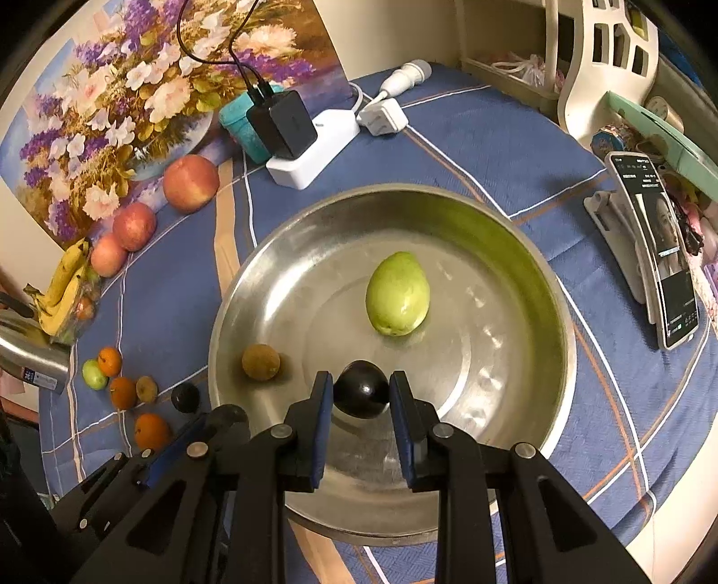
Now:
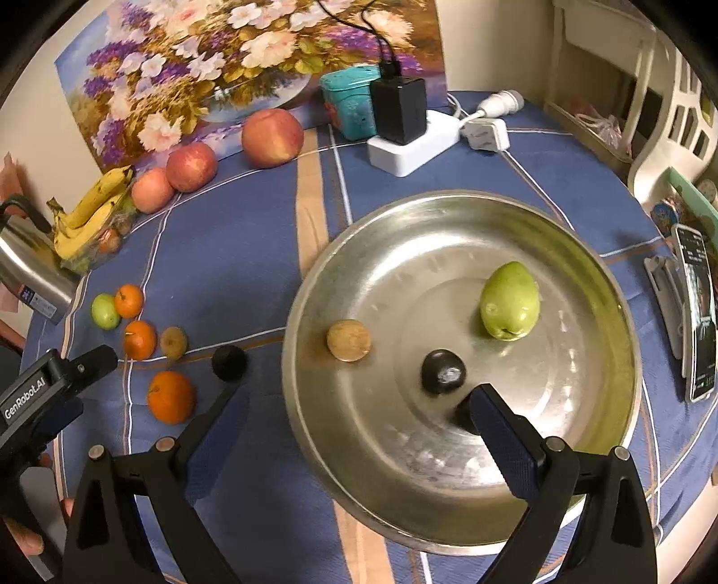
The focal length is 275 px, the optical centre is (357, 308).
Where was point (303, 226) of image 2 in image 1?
[222, 264]
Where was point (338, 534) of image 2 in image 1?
[291, 528]
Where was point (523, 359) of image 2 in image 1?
[432, 346]
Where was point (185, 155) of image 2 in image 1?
[124, 219]
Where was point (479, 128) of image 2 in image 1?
[372, 115]
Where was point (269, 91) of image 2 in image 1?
[181, 138]
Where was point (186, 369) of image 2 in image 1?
[159, 409]
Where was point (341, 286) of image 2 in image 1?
[249, 316]
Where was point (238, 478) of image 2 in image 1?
hidden
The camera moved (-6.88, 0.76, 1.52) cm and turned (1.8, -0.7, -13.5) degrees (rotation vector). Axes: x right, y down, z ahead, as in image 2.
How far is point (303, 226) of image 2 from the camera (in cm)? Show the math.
Same point in image 1: (222, 264)
Lens distortion: too large to triangulate
Estimated depth ≈ 23.1 cm
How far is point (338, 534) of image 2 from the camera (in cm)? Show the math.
Same point in image 1: (291, 528)
Lens distortion: too large to triangulate
Estimated depth ≈ 12.4 cm
